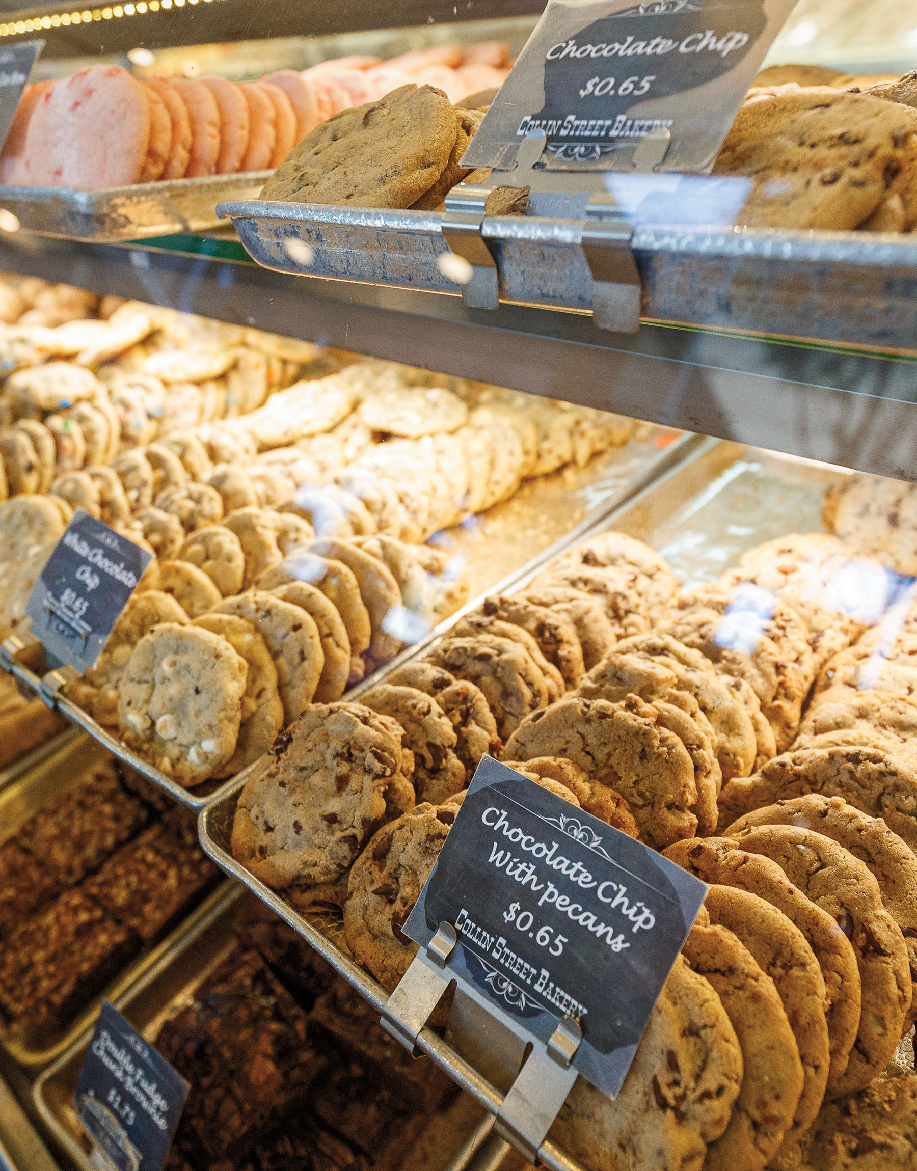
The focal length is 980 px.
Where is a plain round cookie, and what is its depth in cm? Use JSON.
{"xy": [862, 929], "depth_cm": 36.1}
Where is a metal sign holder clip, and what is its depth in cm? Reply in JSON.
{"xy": [534, 1073], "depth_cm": 34.2}
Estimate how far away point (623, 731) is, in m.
0.42
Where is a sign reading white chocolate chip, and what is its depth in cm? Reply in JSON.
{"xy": [84, 590], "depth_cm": 55.9}
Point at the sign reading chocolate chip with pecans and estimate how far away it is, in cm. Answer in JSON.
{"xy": [558, 916], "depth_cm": 34.4}
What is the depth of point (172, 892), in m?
0.69
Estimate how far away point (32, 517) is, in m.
0.67
